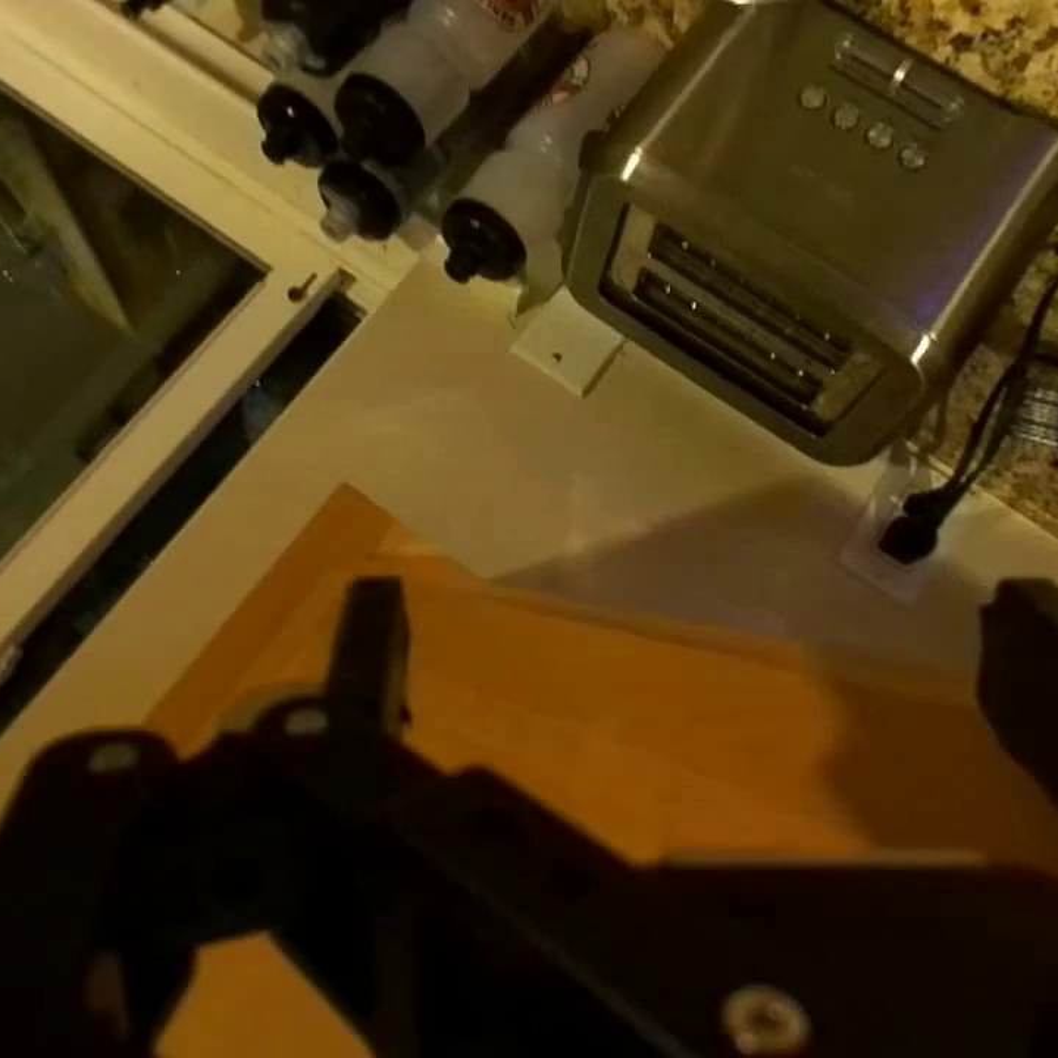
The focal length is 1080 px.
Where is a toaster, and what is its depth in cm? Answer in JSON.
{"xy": [823, 193], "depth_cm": 63.5}
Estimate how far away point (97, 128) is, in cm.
94.7
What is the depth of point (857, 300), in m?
0.62
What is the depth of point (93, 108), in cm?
95.1
